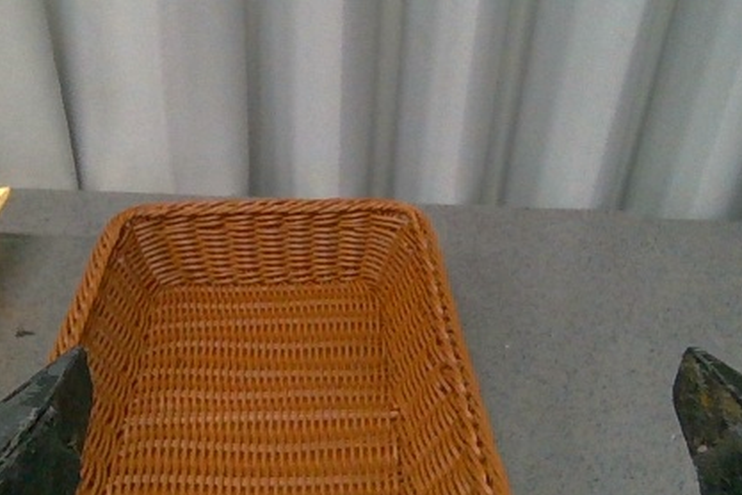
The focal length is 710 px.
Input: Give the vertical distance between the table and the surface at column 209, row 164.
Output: Its height is 1.6 inches.
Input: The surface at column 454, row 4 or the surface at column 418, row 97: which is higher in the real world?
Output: The surface at column 454, row 4 is higher.
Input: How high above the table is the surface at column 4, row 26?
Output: Its height is 6.9 inches.
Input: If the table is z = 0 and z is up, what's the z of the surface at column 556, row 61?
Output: It's 5.4 inches up.
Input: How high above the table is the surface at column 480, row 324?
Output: Its height is 0.0 inches.
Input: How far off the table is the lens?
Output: It's 13.4 inches up.
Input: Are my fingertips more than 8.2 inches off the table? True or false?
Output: true
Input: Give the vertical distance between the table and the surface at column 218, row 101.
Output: It's 4.2 inches up.
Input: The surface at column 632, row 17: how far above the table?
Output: It's 7.4 inches up.
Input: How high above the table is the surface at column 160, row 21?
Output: Its height is 7.1 inches.
